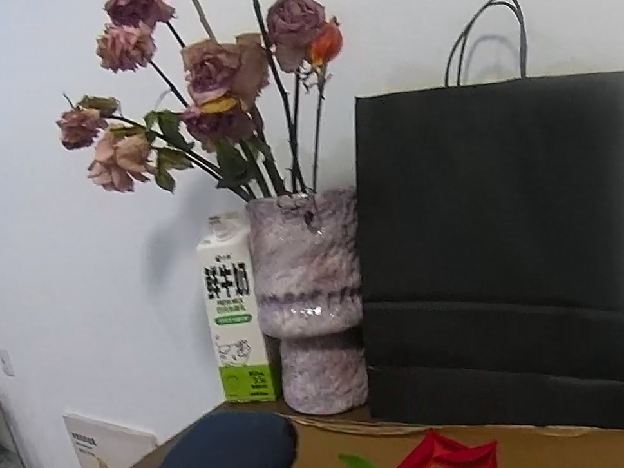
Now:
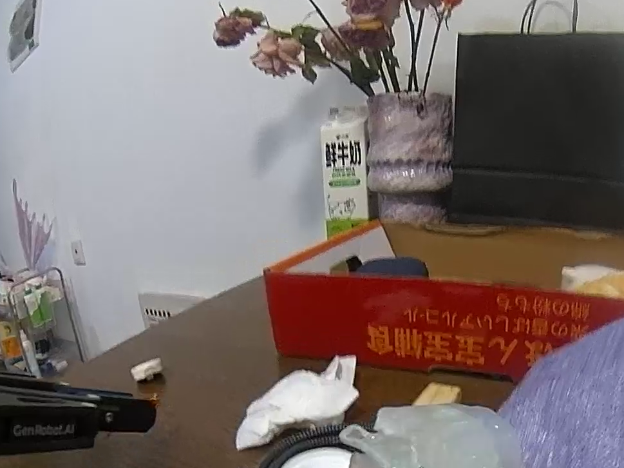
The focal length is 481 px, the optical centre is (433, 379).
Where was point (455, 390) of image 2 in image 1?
out of view
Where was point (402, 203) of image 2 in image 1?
[303, 349]
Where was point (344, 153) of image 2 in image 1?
[227, 280]
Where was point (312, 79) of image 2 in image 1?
[169, 187]
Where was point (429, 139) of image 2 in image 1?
[327, 260]
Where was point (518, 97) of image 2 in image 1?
[445, 189]
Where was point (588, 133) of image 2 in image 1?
[553, 239]
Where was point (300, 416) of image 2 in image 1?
out of view
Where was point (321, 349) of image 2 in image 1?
out of view
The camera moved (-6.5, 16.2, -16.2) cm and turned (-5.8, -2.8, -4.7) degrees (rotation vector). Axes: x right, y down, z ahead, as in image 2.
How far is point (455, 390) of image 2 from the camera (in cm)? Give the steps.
Same point in image 1: out of view, so can't triangulate
Estimated depth ≈ 29.9 cm
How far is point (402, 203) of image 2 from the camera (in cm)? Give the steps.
Same point in image 1: (303, 349)
Lens distortion: too large to triangulate
Estimated depth ≈ 66.0 cm
